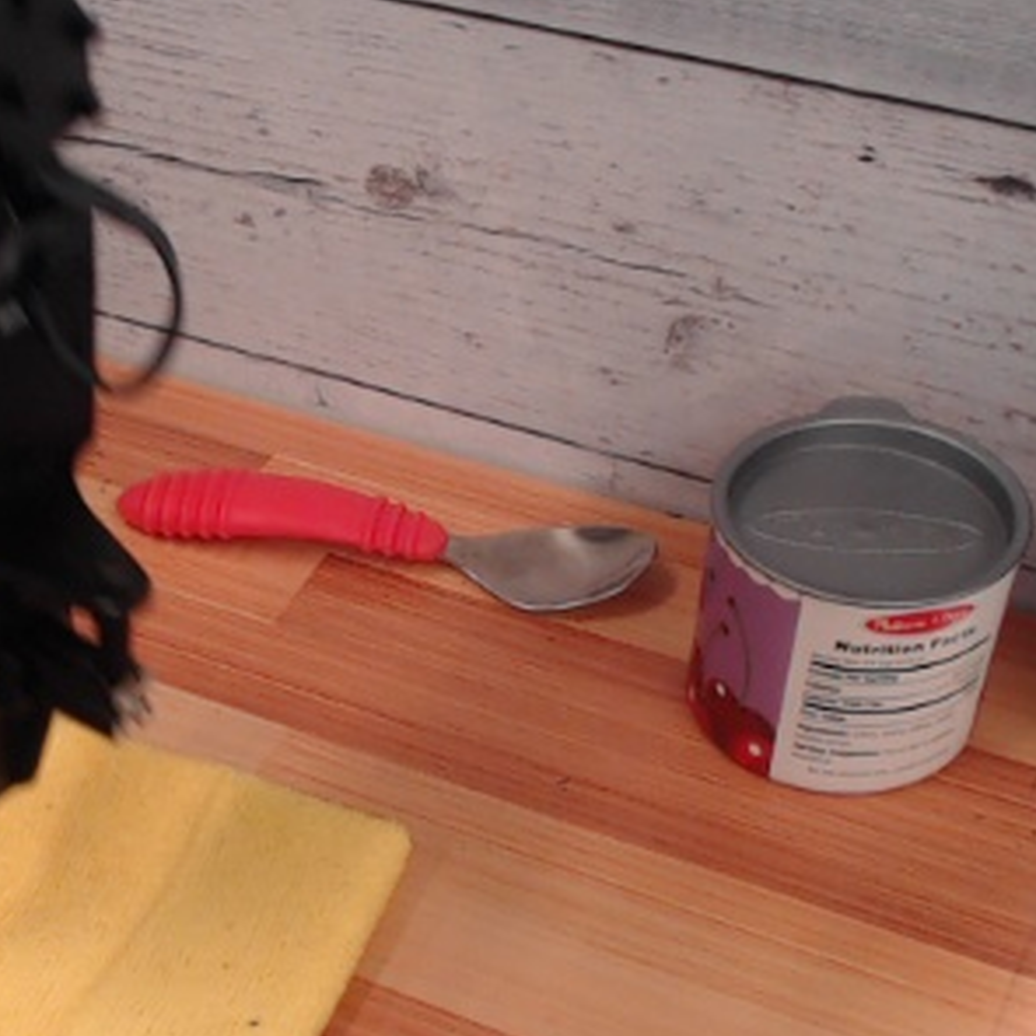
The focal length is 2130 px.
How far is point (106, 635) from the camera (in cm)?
34.9
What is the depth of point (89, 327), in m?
0.365
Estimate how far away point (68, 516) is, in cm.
35.6
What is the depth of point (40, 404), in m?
0.364
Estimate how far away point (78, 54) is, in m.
0.335
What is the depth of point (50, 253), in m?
0.348
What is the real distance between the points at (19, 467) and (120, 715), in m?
0.047
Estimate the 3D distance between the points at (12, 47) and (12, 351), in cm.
5.5
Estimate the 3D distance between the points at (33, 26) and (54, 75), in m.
0.013
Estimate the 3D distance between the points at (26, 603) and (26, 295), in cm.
5.1
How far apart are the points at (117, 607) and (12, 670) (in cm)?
3.1
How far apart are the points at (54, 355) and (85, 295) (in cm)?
1.1
